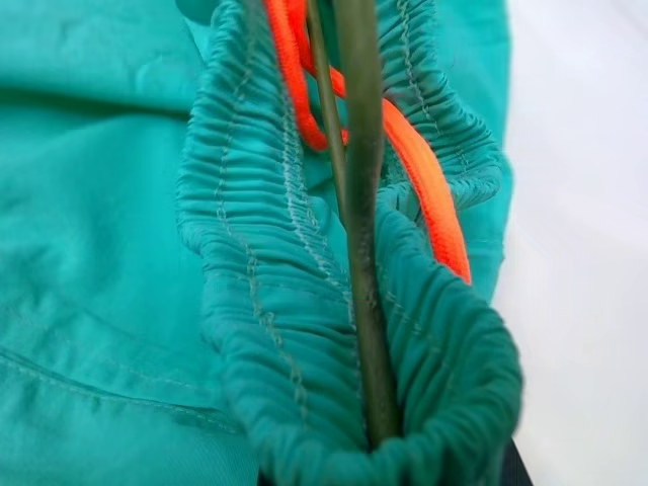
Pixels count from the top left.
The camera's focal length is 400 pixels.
how far away is pixel (271, 291) from the camera in this shot
Reply in plain English.
Answer:
The depth is 8.0 cm.
Pixel (538, 299) or pixel (466, 148): which one is nearer the camera? Reply in plain English.
Answer:
I'd say pixel (466, 148).
What's the depth to pixel (531, 381)? Reply in plain English.
Answer:
Its depth is about 16.9 cm.
Depth to pixel (189, 399), please. Reply in plain English.
Answer:
Somewhere near 10.4 cm.
Determine the distance from pixel (293, 406) to pixel (189, 399). Reply in plain English.
Answer:
They're about 4.7 cm apart.
In terms of depth, which comes first from the camera: pixel (293, 406) or pixel (329, 239)? Reply in plain English.
Answer:
Pixel (293, 406) is in front.
